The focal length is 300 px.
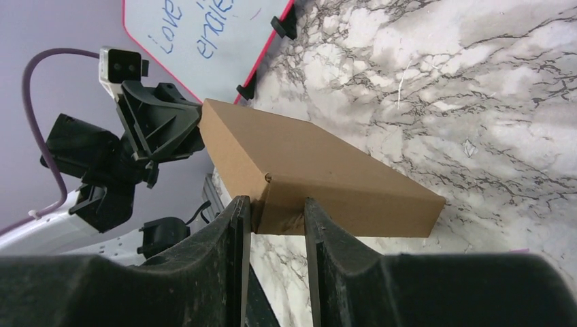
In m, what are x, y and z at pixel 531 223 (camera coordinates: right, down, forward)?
(0.127, 0.031, 0.154)

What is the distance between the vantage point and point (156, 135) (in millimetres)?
335

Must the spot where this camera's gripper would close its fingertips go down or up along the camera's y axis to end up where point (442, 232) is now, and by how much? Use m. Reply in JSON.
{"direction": "down", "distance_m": 0.026}

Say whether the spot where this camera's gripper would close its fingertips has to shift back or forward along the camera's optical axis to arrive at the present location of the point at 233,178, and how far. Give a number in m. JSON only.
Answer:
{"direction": "forward", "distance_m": 0.027}

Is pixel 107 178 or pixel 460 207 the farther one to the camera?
pixel 107 178

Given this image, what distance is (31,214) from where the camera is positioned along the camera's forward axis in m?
0.43

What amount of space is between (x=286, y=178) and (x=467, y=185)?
12.3 centimetres

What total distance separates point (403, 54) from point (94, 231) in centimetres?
46.7

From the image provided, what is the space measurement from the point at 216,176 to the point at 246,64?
317mm

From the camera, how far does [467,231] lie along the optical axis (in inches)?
7.16

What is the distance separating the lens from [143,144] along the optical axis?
0.34 metres

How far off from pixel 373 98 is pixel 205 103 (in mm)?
162

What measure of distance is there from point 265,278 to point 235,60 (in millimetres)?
365

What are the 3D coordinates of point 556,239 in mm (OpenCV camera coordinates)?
(131, 37, 144)

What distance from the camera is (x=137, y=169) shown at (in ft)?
1.31

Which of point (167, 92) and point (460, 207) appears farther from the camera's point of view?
point (167, 92)

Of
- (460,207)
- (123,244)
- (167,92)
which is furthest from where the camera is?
(123,244)

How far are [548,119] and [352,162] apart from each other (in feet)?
0.36

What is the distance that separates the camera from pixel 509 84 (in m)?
0.17

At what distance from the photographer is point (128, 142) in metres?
0.37

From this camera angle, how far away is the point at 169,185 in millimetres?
788

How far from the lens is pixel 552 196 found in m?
0.15

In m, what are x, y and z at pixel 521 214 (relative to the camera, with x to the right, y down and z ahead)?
(0.125, 0.027, 0.158)

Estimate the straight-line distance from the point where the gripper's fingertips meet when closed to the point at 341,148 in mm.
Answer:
114

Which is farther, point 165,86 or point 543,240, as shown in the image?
point 165,86

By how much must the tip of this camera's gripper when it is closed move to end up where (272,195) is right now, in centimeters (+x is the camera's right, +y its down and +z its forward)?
(-0.3, -0.5, -1.0)

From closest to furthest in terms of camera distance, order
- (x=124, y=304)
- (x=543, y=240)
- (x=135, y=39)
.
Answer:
(x=124, y=304) → (x=543, y=240) → (x=135, y=39)
